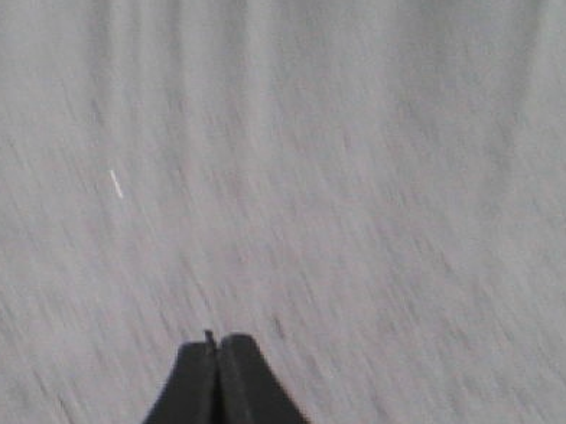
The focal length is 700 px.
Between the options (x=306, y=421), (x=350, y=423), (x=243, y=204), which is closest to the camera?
(x=306, y=421)

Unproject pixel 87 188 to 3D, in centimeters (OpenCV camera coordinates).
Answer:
(-8.6, -1.0, 30.5)

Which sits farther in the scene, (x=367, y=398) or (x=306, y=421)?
(x=367, y=398)

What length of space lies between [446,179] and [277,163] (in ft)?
0.248

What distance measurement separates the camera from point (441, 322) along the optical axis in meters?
0.241

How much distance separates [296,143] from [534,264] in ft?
0.420

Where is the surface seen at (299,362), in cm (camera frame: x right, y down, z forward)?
(0.5, 4.7, 22.1)

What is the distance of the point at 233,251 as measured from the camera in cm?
26.9

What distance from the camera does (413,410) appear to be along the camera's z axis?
0.208 metres

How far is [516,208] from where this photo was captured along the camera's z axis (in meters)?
0.303

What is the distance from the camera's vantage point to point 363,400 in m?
0.209

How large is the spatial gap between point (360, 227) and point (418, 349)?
0.070 meters

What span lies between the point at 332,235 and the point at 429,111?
0.135 meters

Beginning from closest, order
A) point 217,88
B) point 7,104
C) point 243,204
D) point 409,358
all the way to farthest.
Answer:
point 409,358 < point 243,204 < point 7,104 < point 217,88

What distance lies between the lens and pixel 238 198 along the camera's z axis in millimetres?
302

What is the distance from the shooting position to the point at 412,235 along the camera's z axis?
0.930 feet

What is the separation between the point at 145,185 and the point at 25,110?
0.363ft

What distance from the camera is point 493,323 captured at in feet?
0.791

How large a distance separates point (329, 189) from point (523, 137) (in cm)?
11.2

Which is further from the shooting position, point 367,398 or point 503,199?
point 503,199

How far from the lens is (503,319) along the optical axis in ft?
0.796

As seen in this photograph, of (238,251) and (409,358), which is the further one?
(238,251)

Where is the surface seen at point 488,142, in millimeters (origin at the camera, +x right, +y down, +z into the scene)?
(99, -34, 355)
